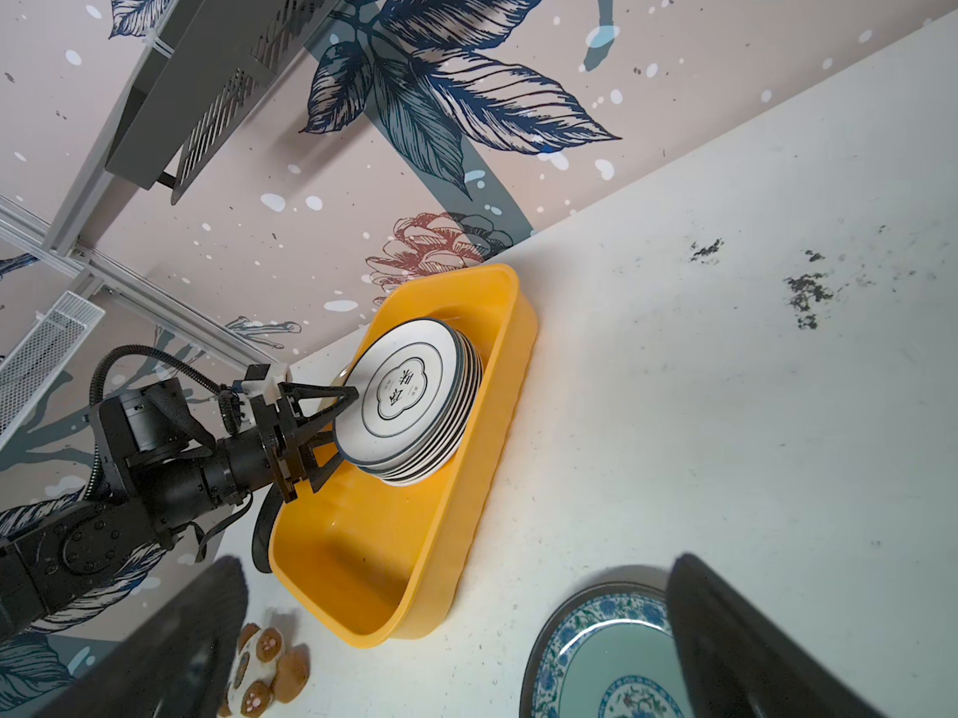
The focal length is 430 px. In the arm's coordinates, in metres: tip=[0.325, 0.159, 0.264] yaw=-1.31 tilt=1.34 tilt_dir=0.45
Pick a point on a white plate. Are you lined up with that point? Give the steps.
White plate: at (406, 373)
Spot straight below the gripper: (748, 706)
Offset right in the picture ≈ -0.226 m
Offset up in the picture ≈ 0.307 m
Picture right, in the arm's axes = (cos(yaw), sin(yaw)) = (cos(-1.31), sin(-1.31)) = (0.258, -0.966)
Picture up, in the arm's axes = (-sin(yaw), cos(yaw)) = (0.966, 0.258)
Move = offset right × picture right + offset up × picture up = -0.226 × (0.258, -0.966) + 0.307 × (0.966, 0.258) = (0.238, 0.298) m
New position = tip + move = (0.325, 0.159) + (0.238, 0.298) = (0.563, 0.457) m
Distance to move = √(0.238² + 0.298²) = 0.381 m
Lined up (within 0.02 m)? 0.381 ≥ 0.02, so no
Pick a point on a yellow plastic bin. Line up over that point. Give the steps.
Yellow plastic bin: at (368, 545)
Spot straight below the gripper: (748, 706)
Offset right in the picture ≈ -0.317 m
Offset up in the picture ≈ 0.156 m
Picture right, in the arm's axes = (cos(yaw), sin(yaw)) = (cos(-1.31), sin(-1.31)) = (0.258, -0.966)
Picture up, in the arm's axes = (-sin(yaw), cos(yaw)) = (0.966, 0.258)
Move = offset right × picture right + offset up × picture up = -0.317 × (0.258, -0.966) + 0.156 × (0.966, 0.258) = (0.069, 0.346) m
New position = tip + move = (0.325, 0.159) + (0.069, 0.346) = (0.394, 0.505) m
Distance to move = √(0.069² + 0.346²) = 0.353 m
Already lined up (within 0.02 m)? 0.353 ≥ 0.02, so no
